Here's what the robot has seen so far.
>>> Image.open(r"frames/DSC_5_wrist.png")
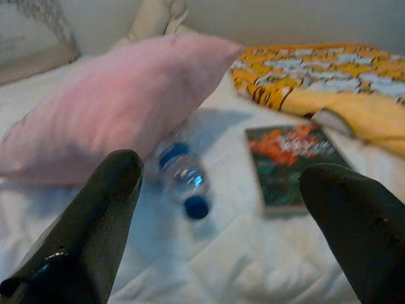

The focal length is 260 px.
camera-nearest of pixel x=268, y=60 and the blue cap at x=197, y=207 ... The blue cap at x=197, y=207.
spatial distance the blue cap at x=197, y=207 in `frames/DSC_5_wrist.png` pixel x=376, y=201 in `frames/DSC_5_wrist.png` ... 22 centimeters.
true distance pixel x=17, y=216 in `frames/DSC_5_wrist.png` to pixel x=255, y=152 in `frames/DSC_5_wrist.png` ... 34 centimeters.
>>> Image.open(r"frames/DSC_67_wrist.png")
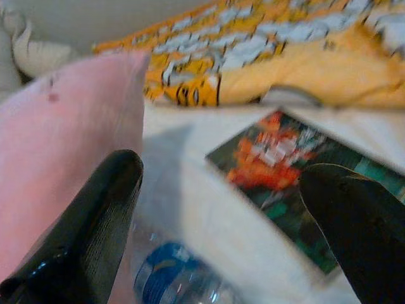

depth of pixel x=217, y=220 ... 28 centimeters.
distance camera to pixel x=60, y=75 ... 25 centimeters.
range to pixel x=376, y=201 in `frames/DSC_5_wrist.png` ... 7 centimeters.
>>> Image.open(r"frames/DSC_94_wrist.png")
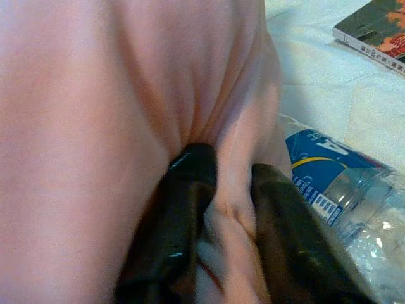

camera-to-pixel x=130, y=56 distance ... 6 centimeters.
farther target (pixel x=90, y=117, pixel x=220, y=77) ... Pixel x=220, y=77.
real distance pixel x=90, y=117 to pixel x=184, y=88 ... 3 centimeters.
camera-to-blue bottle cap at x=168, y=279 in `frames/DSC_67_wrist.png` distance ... 20 centimeters.
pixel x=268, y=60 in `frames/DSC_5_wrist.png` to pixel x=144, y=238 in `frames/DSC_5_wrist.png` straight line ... 94 centimeters.
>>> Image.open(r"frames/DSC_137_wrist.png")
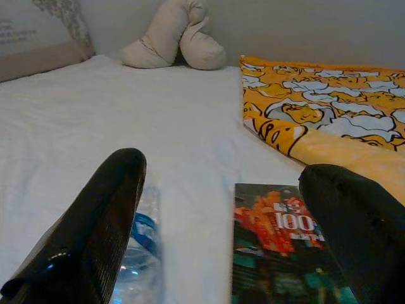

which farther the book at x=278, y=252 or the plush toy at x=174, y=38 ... The plush toy.
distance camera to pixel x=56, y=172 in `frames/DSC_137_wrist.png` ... 41 centimeters.
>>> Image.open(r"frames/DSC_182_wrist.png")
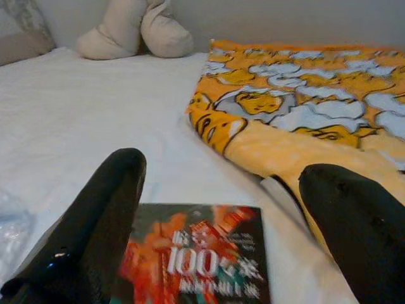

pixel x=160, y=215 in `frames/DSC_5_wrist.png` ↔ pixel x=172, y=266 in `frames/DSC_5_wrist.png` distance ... 6 centimeters.
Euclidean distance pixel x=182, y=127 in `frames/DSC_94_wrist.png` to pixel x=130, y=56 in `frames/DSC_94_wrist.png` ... 3 centimeters.
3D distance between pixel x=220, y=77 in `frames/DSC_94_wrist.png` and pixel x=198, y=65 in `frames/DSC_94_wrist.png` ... 1 centimeter.
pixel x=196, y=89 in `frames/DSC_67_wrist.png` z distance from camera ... 48 centimeters.
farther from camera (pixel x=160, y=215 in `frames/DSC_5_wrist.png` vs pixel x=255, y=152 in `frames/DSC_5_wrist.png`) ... Pixel x=255, y=152 in `frames/DSC_5_wrist.png`.
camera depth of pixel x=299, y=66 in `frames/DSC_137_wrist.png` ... 110 centimeters.
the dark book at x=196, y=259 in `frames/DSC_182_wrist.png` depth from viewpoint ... 22 centimeters.
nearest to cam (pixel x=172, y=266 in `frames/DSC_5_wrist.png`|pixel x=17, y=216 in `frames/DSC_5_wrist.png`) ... Pixel x=172, y=266 in `frames/DSC_5_wrist.png`.
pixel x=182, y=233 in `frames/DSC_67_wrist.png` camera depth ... 29 centimeters.
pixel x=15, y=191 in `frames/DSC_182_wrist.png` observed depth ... 33 centimeters.
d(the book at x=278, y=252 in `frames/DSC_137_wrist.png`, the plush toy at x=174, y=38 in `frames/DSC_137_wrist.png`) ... 101 centimeters.
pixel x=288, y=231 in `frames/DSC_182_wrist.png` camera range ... 25 centimeters.
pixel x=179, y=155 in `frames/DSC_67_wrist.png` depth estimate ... 39 centimeters.
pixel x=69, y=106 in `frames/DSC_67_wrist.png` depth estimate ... 21 centimeters.
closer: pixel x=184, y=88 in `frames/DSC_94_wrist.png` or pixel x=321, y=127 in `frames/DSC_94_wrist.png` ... Pixel x=184, y=88 in `frames/DSC_94_wrist.png`.
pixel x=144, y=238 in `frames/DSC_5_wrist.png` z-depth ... 30 centimeters.
